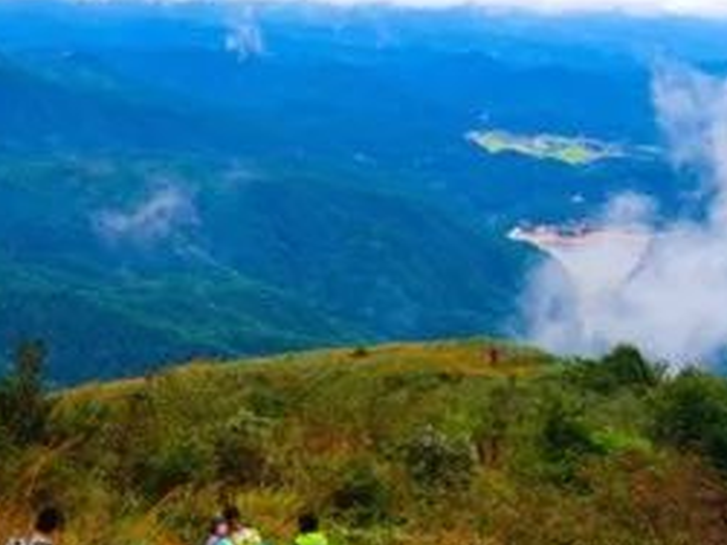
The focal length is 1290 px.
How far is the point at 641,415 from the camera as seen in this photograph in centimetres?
3774

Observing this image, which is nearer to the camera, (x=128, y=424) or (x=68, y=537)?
(x=68, y=537)

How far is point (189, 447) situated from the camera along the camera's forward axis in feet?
62.2

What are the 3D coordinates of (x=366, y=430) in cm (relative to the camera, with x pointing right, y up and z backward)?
(4, -309, -2500)

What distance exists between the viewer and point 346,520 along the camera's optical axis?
17.5 metres

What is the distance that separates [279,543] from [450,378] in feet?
146

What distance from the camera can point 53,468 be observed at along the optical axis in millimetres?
17799

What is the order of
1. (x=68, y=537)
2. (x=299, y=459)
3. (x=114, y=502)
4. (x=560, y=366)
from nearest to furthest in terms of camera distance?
(x=68, y=537)
(x=114, y=502)
(x=299, y=459)
(x=560, y=366)

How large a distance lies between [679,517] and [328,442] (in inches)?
260

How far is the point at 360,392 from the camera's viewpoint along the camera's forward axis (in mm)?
48246

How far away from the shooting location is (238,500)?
16.6 metres

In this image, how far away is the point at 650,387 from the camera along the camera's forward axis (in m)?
48.2

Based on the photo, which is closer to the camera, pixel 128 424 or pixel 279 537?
pixel 279 537

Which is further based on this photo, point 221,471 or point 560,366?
point 560,366

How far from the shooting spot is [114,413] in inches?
933

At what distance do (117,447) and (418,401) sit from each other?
67.4 feet

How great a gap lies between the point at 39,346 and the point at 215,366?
4157 cm

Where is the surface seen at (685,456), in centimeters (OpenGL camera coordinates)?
(775, -449, -3166)

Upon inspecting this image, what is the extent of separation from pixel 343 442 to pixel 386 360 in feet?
170

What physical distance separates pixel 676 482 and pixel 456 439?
232 inches

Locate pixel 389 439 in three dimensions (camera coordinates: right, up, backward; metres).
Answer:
(0.47, -3.12, -23.97)

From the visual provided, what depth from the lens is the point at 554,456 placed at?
2692 centimetres

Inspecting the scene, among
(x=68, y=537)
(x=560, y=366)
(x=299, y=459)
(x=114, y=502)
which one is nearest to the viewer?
(x=68, y=537)
